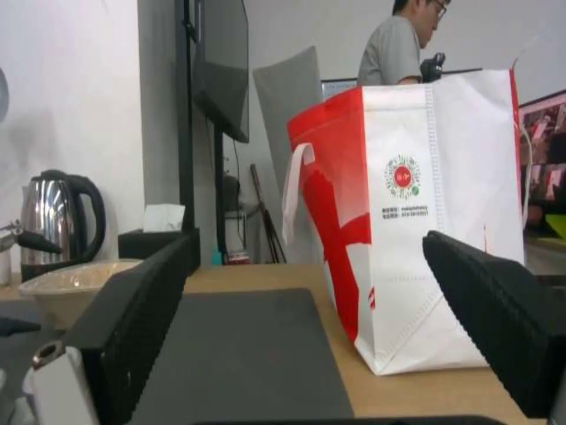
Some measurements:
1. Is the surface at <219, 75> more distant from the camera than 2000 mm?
no
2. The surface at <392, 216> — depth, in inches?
14.6 in
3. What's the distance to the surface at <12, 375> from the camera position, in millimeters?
360 mm
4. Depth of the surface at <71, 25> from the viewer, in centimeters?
85.6 cm
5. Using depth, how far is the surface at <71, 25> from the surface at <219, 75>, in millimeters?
461 mm
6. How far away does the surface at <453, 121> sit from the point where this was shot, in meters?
0.369 m
